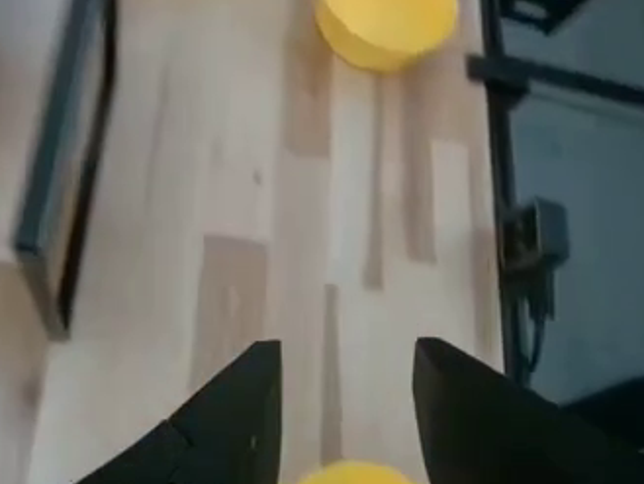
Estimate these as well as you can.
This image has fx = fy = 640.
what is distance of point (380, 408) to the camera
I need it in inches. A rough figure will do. around 17 inches
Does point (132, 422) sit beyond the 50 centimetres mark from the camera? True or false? false
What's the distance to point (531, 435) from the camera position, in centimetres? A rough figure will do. around 7 centimetres
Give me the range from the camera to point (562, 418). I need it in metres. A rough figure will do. around 0.08 metres
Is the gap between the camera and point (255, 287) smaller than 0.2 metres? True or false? false
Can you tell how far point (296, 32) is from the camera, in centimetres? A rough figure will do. around 53 centimetres
